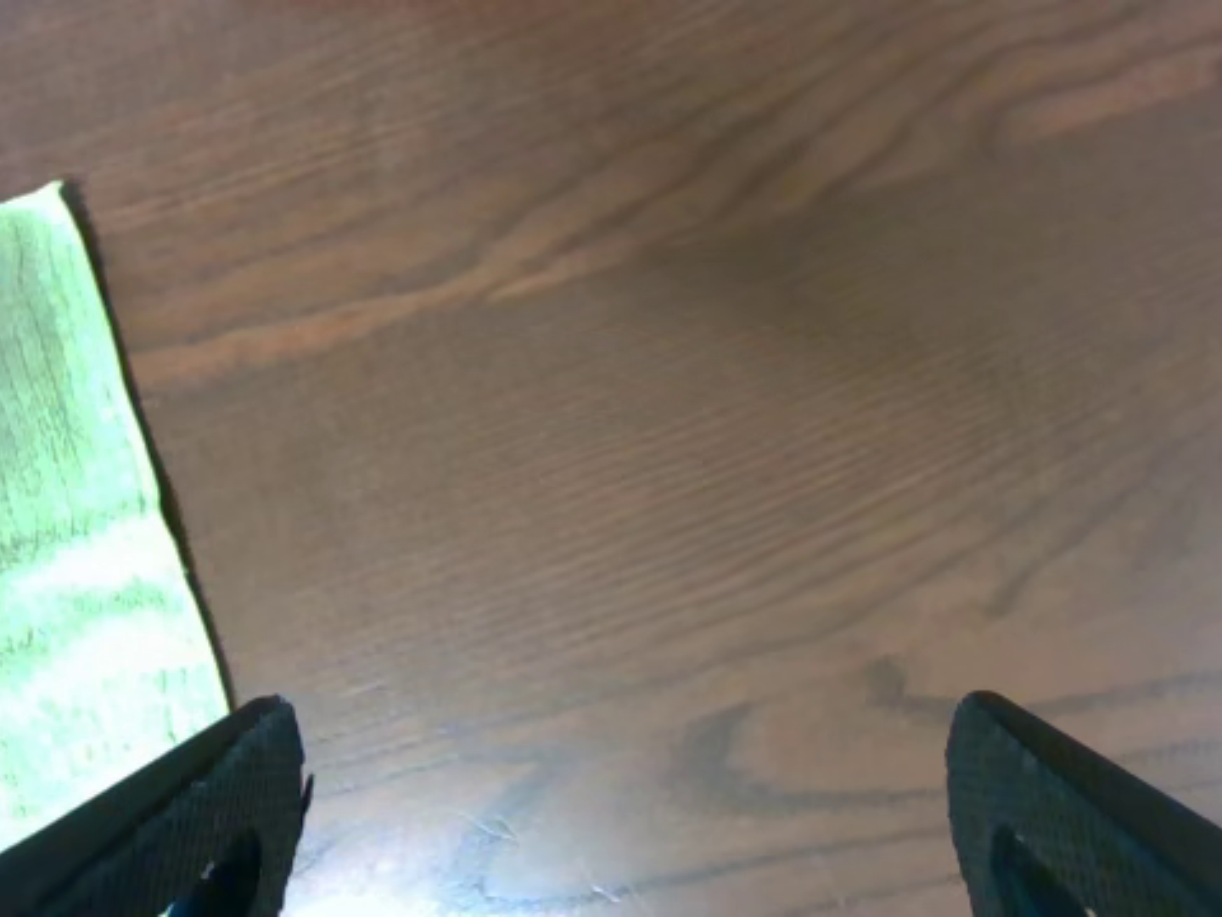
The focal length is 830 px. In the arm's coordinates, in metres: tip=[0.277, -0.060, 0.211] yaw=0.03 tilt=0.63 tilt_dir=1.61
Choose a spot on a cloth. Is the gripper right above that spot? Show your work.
Cloth: pixel (14, 673)
Spot straight below the gripper: (621, 662)
Error right in the image ≈ -0.232 m
Error up in the image ≈ -0.006 m
Image right, in the arm's axes = (cos(yaw), sin(yaw)) = (cos(0.03), sin(0.03)) = (1.000, 0.030)
Image up, in the arm's axes = (-sin(yaw), cos(yaw)) = (-0.030, 1.000)
Move = error right · image right + error up · image up = -0.232 · (1.000, 0.030) + (-0.006) · (-0.030, 1.000) = (-0.232, -0.013) m
Target = tip + move = (0.277, -0.060) + (-0.232, -0.013) = (0.045, -0.073) m
Length of the move = √((-0.232)² + (-0.013)²) = 0.232 m
Lined up (within 0.02 m)? 0.232 ≥ 0.02, so no
